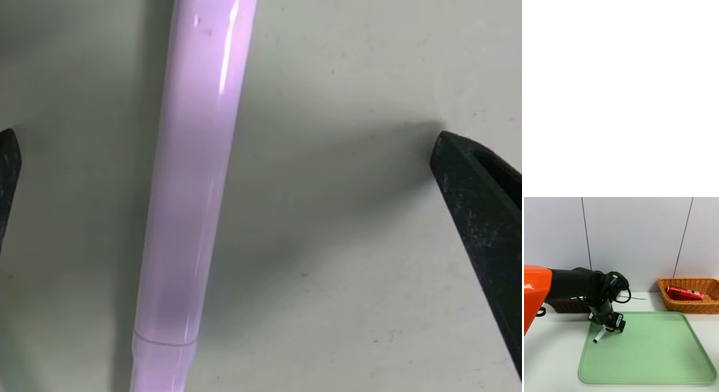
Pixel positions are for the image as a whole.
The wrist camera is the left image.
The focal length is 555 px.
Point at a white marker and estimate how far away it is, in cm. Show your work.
Location: (198, 187)
Opposite edges: (156, 149), (229, 158)
Size in the image = sqrt((229 - 156)^2 + (158 - 149)^2) = 74 px
True size ≈ 1.6 cm
Depth = focal length * true size / size in the image = 555 * 1.6 / 74 = 12.0 cm
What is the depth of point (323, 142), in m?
0.127
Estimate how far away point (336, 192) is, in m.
0.130
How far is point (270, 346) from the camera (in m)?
0.145
